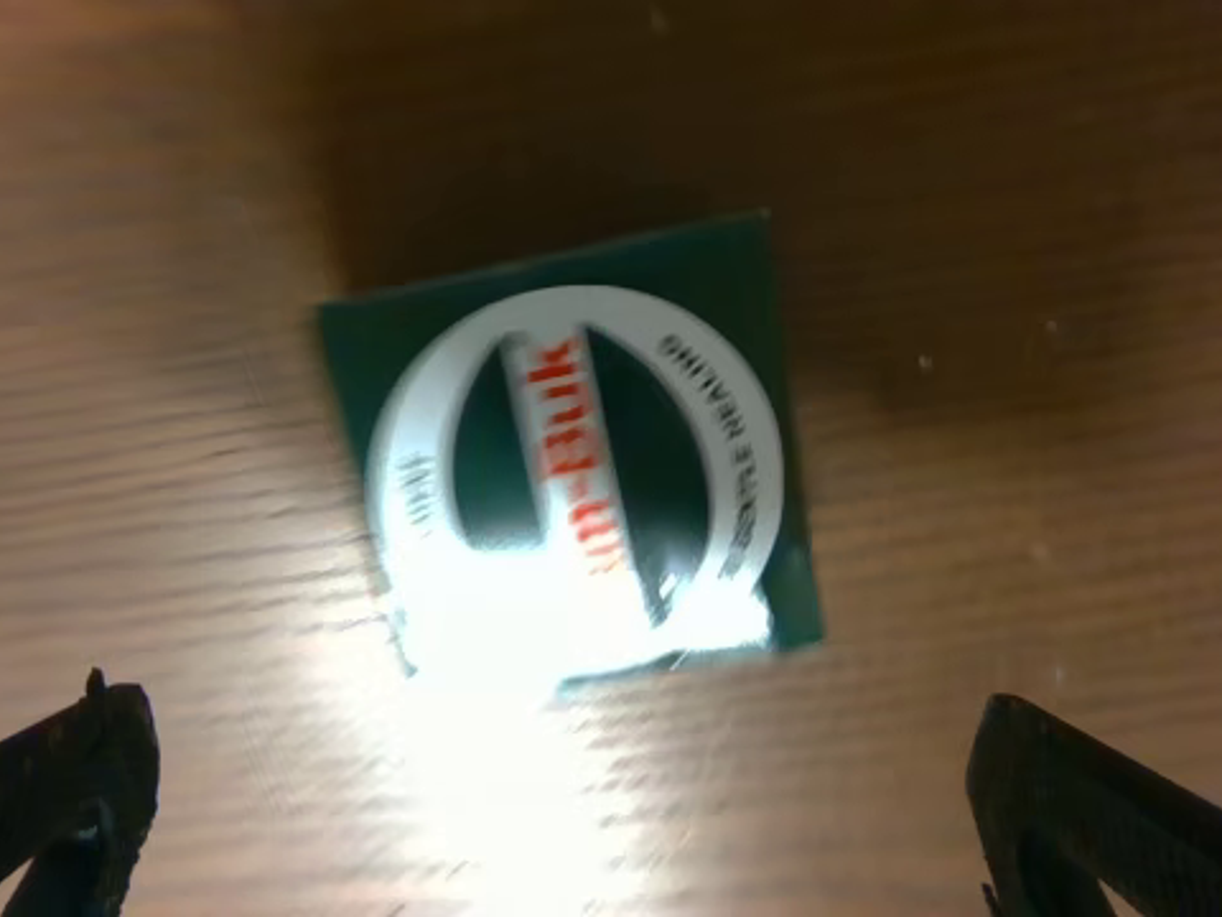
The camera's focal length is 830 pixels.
[INFO] the green Zam-Buk box at (563,385) span across (meters): 0.059
[INFO] the green Zam-Buk box at (563,385) distance from viewpoint (meters): 0.112
